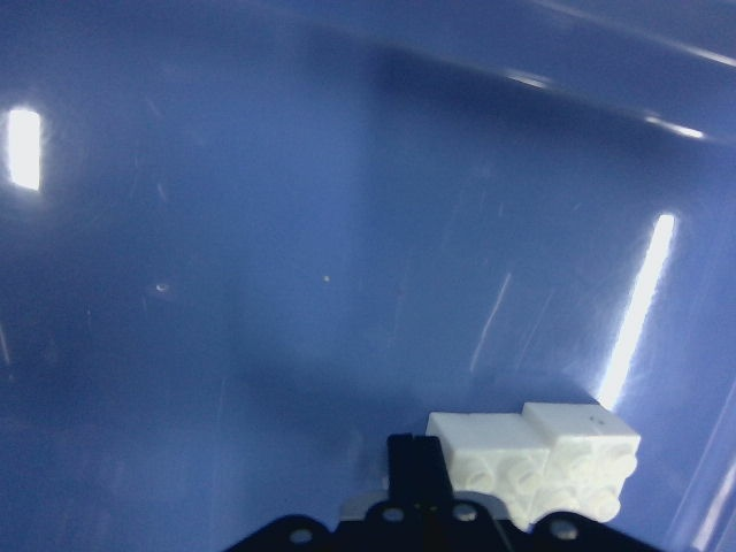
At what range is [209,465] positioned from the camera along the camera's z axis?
153 millimetres

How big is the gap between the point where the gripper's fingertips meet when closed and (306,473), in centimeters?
3.2

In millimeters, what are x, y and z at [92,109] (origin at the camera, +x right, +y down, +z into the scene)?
(-62, -36, 117)

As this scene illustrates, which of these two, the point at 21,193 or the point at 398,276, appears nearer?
the point at 21,193

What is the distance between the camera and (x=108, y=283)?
130mm

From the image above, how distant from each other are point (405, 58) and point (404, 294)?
0.205ft

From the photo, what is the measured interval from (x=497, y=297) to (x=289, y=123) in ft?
0.257

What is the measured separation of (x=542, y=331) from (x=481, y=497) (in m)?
0.056

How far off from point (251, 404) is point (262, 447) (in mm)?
15

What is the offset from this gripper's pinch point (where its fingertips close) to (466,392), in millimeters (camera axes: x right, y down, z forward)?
(18, -21, 8)

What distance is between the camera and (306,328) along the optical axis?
0.147m

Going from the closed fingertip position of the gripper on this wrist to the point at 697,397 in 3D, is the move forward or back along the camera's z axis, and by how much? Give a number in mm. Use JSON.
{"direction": "forward", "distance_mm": 36}

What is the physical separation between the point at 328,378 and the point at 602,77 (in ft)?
0.367

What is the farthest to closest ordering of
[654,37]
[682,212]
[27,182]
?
[682,212]
[654,37]
[27,182]

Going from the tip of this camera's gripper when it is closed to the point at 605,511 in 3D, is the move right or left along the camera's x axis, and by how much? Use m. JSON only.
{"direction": "right", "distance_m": 0.062}

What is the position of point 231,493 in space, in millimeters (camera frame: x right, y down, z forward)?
(-42, 65, 159)

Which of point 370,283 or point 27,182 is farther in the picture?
point 370,283

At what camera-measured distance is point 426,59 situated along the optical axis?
13.1 centimetres

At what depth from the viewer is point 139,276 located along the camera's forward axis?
131mm

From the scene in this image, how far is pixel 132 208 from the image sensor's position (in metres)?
0.126

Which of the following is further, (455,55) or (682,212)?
(682,212)

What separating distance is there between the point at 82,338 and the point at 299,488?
77mm

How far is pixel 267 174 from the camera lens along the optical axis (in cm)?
13.1

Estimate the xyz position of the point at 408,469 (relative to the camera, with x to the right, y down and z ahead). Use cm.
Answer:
(0.9, 5.0, 13.5)

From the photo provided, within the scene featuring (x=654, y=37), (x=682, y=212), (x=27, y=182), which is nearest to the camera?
(x=27, y=182)

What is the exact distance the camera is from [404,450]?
14.6 cm

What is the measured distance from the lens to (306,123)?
129 mm
